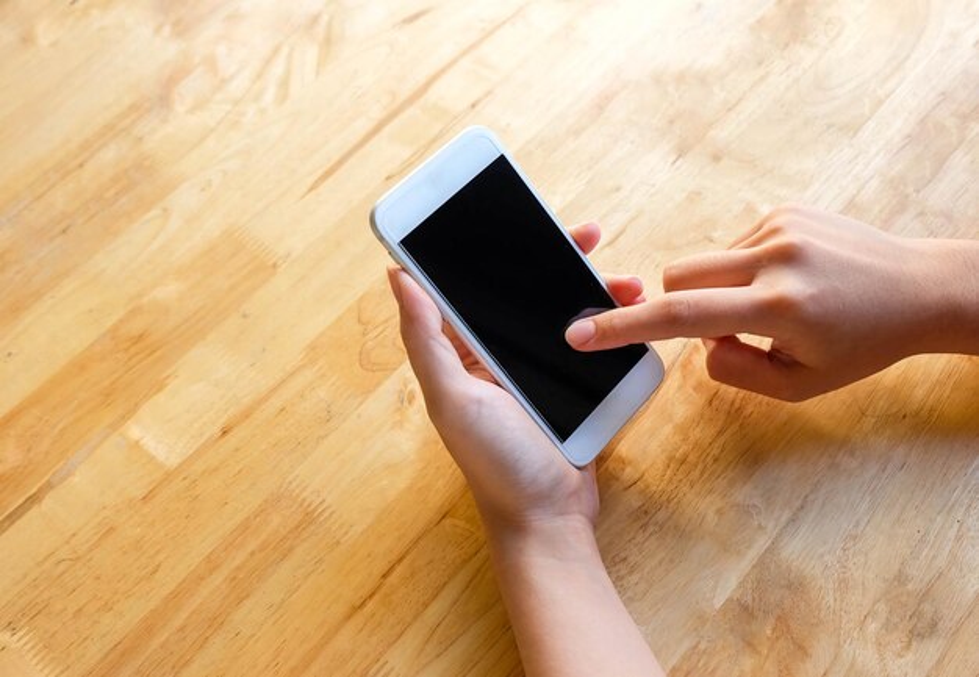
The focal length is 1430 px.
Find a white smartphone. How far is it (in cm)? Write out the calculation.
Position in the image: (515, 290)
Edges: (424, 164), (615, 430)
Span in the image = √((615 − 424)² + (430 − 164)²) = 327 px
Physical span ≈ 12.8 cm
Depth = focal length × physical span ÷ span in the image = 1430 × 12.8 ÷ 327 = 56.0 cm
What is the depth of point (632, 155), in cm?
63.5
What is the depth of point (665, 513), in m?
0.570
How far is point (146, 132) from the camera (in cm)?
65.2
